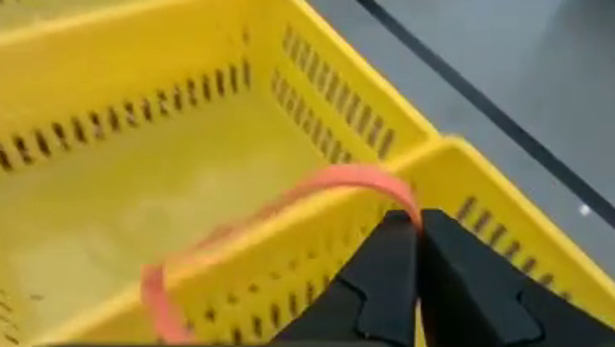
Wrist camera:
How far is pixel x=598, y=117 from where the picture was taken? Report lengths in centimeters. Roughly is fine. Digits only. 182
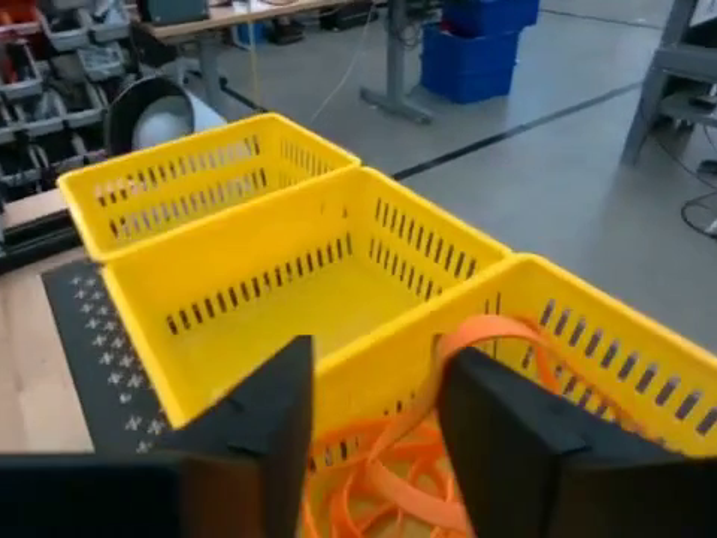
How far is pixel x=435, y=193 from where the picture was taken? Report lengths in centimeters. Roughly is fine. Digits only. 232
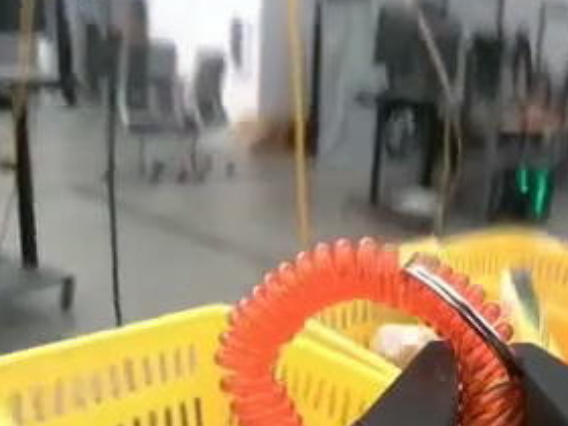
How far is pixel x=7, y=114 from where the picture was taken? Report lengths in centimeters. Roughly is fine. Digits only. 287
